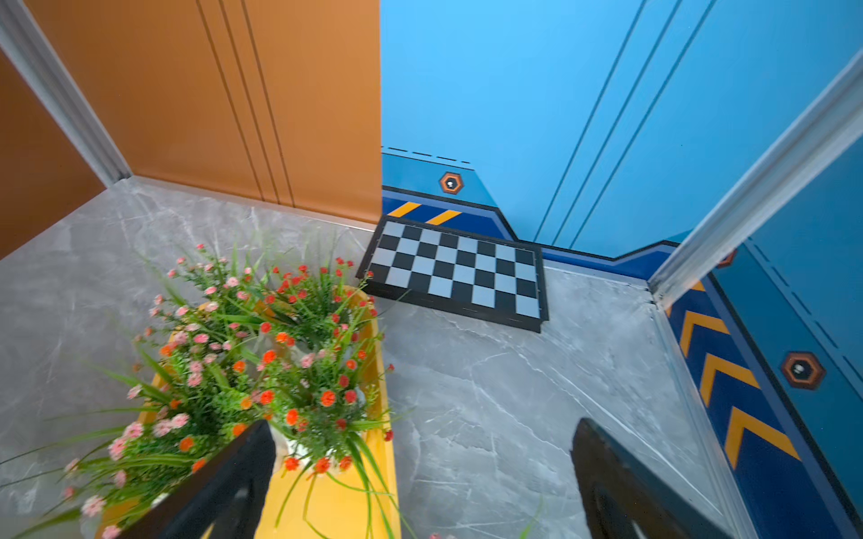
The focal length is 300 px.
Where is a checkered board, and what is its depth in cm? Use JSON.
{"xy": [447, 270], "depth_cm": 52.2}
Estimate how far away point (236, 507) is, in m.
0.080
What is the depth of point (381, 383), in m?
0.352
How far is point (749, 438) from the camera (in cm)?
42.4
